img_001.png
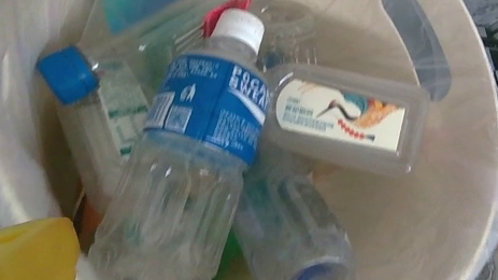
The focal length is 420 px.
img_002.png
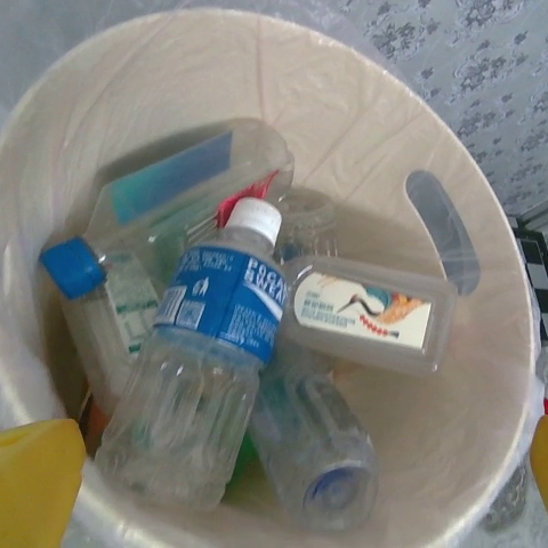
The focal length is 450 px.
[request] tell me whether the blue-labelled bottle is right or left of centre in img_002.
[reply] left
